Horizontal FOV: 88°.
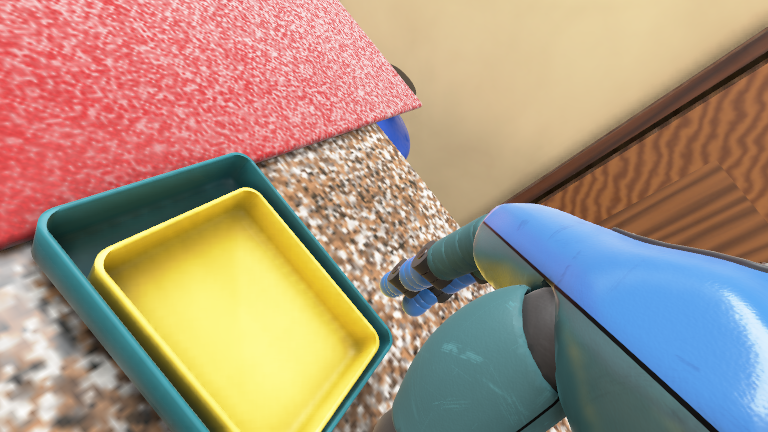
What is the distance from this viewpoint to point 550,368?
0.076m

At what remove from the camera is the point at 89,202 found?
0.181m

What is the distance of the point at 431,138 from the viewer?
1.473 meters

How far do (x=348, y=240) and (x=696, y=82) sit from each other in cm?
113.1

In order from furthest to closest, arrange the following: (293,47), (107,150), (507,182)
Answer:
1. (507,182)
2. (293,47)
3. (107,150)

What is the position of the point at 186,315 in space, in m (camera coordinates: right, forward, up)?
(-0.102, 0.204, -0.051)

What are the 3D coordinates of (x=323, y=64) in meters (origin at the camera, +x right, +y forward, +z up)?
(-0.066, 0.430, 0.165)

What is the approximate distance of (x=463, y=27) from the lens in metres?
1.284

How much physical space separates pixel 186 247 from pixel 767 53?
1367 millimetres

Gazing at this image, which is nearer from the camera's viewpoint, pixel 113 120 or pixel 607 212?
pixel 113 120

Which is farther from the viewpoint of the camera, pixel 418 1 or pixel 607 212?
pixel 418 1

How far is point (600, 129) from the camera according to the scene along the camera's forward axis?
3.955 feet

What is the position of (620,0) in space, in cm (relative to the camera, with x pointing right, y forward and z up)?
(64.2, 107.4, 58.5)

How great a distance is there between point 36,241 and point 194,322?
7.6 centimetres

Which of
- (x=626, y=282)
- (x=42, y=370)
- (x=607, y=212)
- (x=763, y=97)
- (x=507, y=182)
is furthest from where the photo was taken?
(x=507, y=182)

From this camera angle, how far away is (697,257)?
0.067 metres

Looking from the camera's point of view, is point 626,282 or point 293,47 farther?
point 293,47

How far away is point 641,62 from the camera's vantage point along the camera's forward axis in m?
1.101

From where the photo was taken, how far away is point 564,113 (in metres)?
1.236

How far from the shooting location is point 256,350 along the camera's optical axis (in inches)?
8.58

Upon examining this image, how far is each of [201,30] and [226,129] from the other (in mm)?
106

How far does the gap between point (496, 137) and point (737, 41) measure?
0.644 metres

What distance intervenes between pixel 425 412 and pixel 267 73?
0.340m
